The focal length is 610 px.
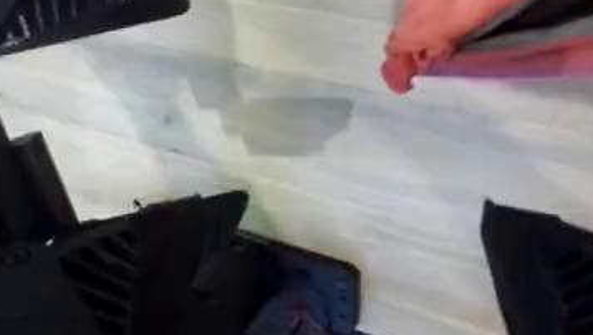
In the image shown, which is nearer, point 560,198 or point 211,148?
point 560,198

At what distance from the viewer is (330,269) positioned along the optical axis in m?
0.473

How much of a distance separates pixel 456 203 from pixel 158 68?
238mm

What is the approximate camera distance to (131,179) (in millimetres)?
545

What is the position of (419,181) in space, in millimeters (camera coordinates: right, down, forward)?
(83, 9, 401)

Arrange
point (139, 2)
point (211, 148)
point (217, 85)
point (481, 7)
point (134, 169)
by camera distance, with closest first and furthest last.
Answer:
point (481, 7) → point (139, 2) → point (217, 85) → point (211, 148) → point (134, 169)

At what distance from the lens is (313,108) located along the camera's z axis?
410 mm

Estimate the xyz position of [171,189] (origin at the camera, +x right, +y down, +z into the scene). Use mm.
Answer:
(-106, 19, 527)

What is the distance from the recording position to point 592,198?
348 mm

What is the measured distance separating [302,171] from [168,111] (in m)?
0.118

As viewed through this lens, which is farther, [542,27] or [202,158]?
[202,158]

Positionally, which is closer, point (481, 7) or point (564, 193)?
point (481, 7)

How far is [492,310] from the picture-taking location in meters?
0.431

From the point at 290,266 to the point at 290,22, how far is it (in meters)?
0.203

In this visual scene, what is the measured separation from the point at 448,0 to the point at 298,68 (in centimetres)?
15.5

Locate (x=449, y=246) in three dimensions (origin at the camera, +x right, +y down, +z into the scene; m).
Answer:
(0.107, 0.055, 0.418)

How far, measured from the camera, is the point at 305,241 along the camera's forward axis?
485 mm

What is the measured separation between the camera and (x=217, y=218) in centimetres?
29.9

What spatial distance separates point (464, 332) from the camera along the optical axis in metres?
0.456

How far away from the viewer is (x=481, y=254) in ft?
1.343

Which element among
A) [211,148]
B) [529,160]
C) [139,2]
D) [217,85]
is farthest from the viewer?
[211,148]

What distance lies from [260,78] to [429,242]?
0.165 metres

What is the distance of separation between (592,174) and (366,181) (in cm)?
14.7
